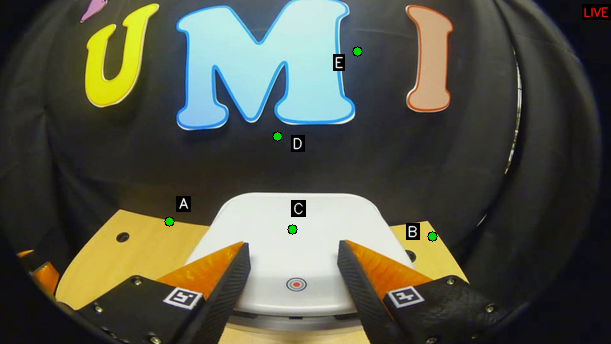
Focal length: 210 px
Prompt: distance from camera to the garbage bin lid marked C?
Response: 21.4 centimetres

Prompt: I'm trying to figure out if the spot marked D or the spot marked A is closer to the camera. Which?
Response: the spot marked D

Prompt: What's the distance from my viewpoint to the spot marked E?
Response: 31.8 centimetres

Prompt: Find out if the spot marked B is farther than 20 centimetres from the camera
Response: yes

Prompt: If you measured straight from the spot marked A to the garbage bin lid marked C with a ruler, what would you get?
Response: 56.8 centimetres

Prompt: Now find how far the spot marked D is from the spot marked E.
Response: 24.8 centimetres

